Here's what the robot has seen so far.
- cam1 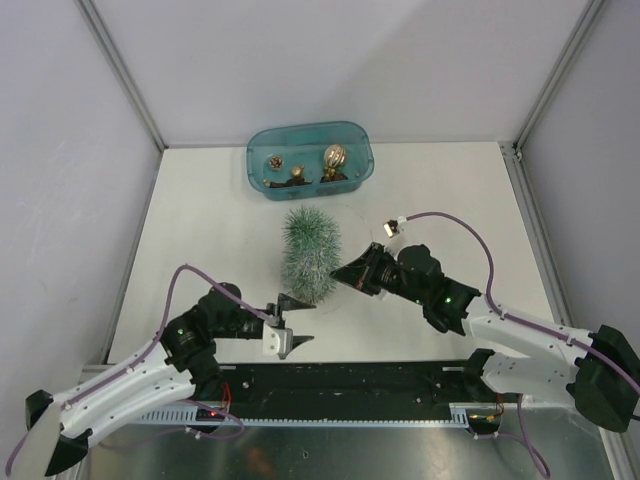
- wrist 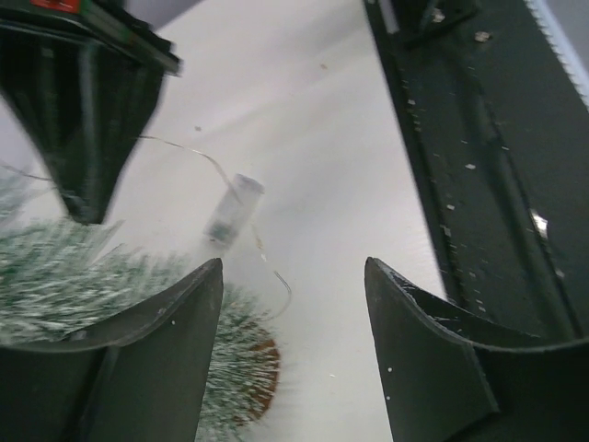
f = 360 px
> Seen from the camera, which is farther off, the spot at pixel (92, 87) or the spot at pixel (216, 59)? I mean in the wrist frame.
My answer is the spot at pixel (216, 59).
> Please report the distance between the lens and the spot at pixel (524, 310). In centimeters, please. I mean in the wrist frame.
Approximately 24.0 cm.
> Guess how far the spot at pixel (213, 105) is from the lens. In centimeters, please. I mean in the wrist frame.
The depth is 49.6 cm.
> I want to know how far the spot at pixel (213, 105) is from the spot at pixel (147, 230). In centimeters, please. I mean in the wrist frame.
~19.2 cm
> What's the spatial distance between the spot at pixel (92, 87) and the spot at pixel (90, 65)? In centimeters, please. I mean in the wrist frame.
Looks like 0.9 cm.
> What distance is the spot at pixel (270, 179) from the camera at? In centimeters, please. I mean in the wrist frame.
Estimated at 39.7 cm.
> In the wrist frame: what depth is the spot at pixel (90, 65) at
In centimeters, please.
14.8 cm, roughly.
